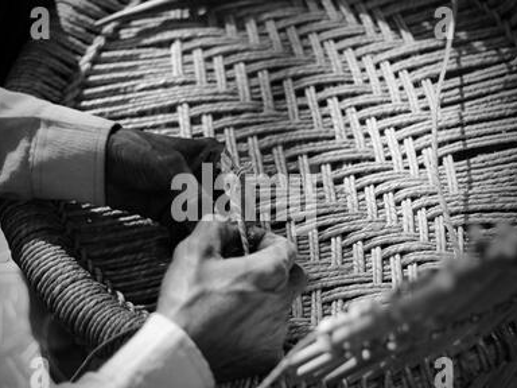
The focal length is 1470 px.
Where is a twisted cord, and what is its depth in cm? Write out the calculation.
Location: (236, 194)
Opposite edges: (228, 150), (245, 253)
Size in pixels = √((245 - 228)² + (253 - 150)²) = 104 px
Real size ≈ 7.5 cm
Distance = focal length · real size / size in pixels = 1470 · 7.5 / 104 = 106.0 cm
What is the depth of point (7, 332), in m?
1.07
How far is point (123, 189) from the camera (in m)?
1.07
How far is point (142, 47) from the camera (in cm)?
121.5
